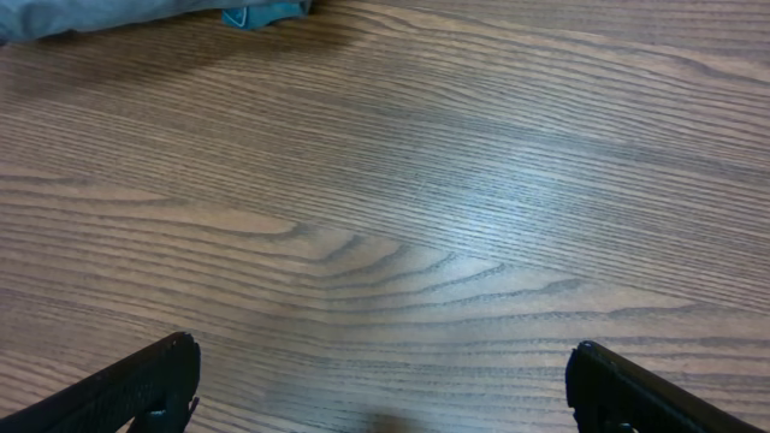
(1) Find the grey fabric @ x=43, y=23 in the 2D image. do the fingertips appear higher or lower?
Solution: lower
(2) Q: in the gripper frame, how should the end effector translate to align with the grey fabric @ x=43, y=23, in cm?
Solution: 18.2 cm to the left / 7.4 cm up
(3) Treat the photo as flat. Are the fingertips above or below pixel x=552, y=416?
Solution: above
